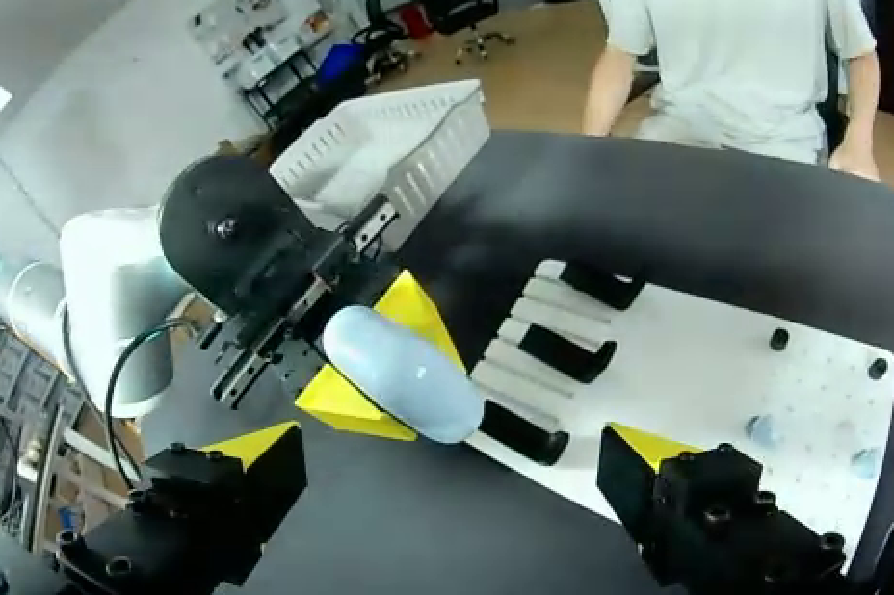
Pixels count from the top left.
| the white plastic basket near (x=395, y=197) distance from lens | 16.7 inches |
